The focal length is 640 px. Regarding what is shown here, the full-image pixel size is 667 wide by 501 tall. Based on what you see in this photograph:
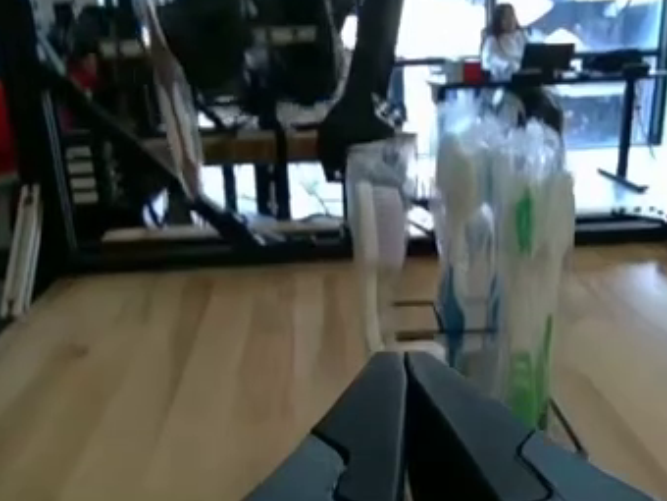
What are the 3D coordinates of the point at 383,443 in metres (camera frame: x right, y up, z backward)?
(0.006, -0.022, -0.071)

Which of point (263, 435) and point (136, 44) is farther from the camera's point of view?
point (136, 44)

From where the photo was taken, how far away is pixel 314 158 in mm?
1648

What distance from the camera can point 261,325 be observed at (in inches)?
22.95

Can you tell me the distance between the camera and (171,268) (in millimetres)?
740

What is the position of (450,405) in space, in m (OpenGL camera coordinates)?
(0.015, -0.020, -0.082)

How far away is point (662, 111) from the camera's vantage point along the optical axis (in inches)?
171.51

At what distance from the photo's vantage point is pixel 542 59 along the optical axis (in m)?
3.560

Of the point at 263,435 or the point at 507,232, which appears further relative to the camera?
the point at 263,435

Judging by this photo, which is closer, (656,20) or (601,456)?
(601,456)

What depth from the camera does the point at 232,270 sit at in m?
0.724

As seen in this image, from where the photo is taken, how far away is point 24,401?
474 millimetres

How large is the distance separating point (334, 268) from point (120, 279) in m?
0.237

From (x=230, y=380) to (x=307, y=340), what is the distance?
8.5 centimetres

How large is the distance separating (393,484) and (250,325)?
0.530 m

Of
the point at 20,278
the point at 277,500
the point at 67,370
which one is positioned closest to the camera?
the point at 277,500

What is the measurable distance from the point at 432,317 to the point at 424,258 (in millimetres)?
160

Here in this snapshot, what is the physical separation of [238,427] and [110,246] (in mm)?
416

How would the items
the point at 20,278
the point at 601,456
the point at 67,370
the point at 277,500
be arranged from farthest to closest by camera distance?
the point at 20,278
the point at 67,370
the point at 601,456
the point at 277,500

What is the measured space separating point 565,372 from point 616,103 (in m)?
4.237

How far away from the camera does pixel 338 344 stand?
54.1cm

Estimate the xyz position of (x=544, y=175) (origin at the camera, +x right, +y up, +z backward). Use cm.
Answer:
(7.5, 2.6, -22.6)

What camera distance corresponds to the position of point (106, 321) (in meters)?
0.610
